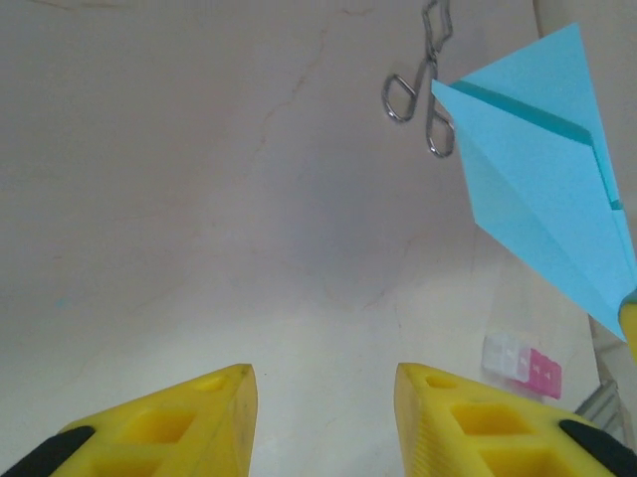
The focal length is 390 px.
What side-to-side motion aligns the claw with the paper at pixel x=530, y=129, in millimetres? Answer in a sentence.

The horizontal offset in the image from the tool tip to the paper at pixel x=530, y=129 is 114 mm to the right.

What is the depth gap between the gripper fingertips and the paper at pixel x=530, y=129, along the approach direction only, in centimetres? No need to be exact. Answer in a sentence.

In the pointing direction, the distance still to close between the jaws and the paper at pixel x=530, y=129 is 15 cm.

